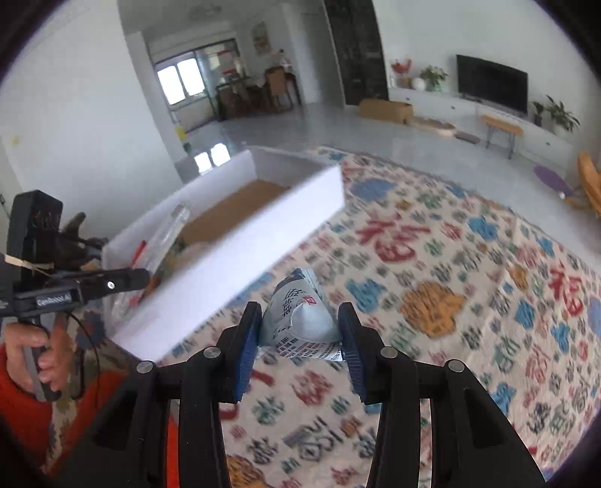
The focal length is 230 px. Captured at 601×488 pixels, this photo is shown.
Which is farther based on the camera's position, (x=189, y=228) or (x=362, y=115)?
(x=362, y=115)

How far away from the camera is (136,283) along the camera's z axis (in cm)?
18.1

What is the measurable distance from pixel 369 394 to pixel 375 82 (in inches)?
133.68

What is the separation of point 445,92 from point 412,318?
2.921m

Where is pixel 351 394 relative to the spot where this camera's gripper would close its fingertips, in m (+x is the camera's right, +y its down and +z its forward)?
(0.063, 0.136, 0.100)

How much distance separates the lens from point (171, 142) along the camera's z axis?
2.624 m

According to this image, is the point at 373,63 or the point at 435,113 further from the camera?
the point at 373,63

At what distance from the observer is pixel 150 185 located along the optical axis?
1739 millimetres

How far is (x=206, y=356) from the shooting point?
0.072 metres

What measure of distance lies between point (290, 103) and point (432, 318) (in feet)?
14.435

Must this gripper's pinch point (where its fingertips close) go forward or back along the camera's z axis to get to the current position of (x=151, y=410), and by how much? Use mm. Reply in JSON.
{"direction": "back", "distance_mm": 82}

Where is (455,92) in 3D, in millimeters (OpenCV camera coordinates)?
(1812, -1786, 1719)

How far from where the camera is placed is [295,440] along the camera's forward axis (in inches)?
7.86

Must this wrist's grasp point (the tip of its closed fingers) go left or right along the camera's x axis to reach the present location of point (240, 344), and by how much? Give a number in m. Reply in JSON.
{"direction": "left", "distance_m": 0.023}

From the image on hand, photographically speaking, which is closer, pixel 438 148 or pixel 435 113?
pixel 438 148

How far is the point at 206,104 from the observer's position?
13.839 feet

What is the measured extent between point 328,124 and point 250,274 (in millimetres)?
2814

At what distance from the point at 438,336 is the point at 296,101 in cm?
453.8

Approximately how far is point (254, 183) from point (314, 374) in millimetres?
530

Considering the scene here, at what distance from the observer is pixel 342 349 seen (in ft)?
0.315

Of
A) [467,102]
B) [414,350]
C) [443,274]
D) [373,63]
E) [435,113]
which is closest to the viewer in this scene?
[414,350]

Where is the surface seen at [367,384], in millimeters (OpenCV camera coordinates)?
(23, 45, 65)

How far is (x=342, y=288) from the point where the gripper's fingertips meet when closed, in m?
0.225

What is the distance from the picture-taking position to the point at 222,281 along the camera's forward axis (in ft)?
1.117

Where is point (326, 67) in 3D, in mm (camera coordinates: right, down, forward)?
(534, -3333, 3277)

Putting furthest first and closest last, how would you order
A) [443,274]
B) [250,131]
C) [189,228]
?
[250,131] > [189,228] > [443,274]

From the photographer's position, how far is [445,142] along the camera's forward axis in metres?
1.761
